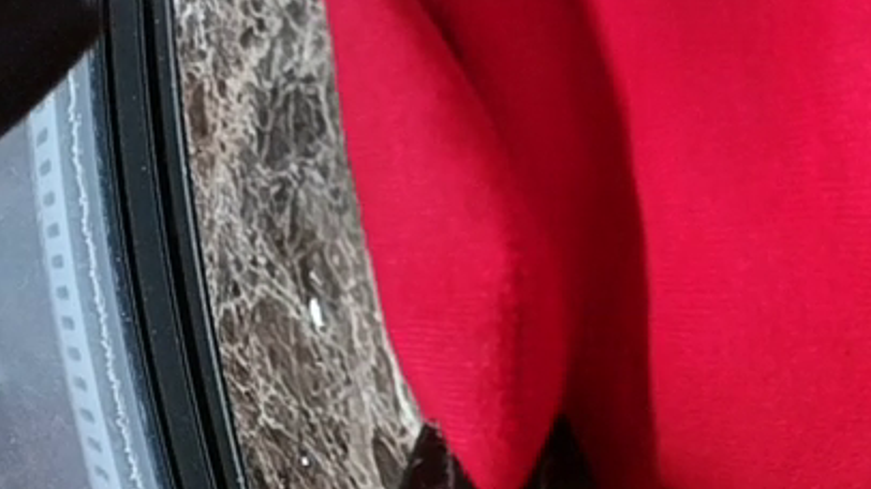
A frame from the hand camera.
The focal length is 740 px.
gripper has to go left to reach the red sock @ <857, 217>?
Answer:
No
